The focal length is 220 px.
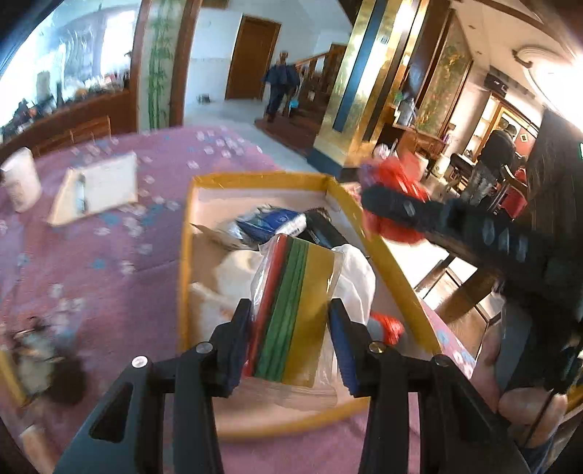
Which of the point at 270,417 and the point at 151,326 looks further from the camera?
the point at 151,326

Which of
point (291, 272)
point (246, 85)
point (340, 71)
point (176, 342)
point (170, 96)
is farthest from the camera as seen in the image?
point (246, 85)

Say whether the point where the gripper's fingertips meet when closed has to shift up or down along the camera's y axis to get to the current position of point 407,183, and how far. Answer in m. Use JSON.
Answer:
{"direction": "up", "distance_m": 0.075}

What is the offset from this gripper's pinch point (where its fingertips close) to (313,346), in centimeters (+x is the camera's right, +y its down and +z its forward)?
(1.1, 1.5, -2.6)

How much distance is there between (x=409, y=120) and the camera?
1959 millimetres

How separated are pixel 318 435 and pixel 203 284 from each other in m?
0.192

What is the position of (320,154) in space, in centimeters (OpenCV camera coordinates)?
(30.6, -93.9, 215.7)

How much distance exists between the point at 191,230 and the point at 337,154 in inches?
80.00

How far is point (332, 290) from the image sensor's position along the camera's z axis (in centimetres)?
12.0

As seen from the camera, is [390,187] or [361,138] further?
[361,138]

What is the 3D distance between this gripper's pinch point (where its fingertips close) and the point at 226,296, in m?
0.067

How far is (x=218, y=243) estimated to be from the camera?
26.7cm

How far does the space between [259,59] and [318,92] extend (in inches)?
78.65

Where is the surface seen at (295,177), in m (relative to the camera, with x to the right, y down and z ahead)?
(0.007, -0.111, 0.351)

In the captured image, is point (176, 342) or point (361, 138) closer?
point (176, 342)

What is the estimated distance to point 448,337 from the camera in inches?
9.29

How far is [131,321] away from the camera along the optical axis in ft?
0.571

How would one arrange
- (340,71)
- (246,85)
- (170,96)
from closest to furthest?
(170,96), (340,71), (246,85)

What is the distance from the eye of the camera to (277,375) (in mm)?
96

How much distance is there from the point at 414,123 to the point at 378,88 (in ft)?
3.538

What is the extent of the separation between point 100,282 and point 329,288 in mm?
253

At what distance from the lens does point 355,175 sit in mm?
2239

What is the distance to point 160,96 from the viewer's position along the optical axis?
0.859 meters

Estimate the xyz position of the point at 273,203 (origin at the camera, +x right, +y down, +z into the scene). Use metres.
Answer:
(-0.028, -0.067, 0.347)

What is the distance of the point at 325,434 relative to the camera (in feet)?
0.478

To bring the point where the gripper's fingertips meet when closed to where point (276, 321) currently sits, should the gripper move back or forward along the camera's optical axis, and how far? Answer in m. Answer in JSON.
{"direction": "back", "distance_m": 0.027}

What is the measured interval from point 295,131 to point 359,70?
4.320 ft
